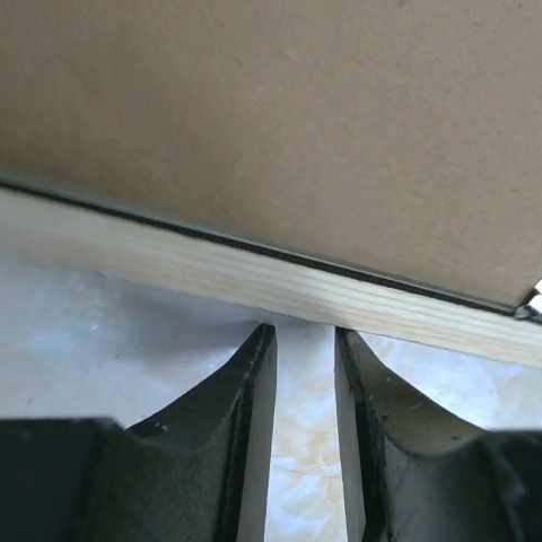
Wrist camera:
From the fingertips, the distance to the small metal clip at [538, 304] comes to nine centimetres.
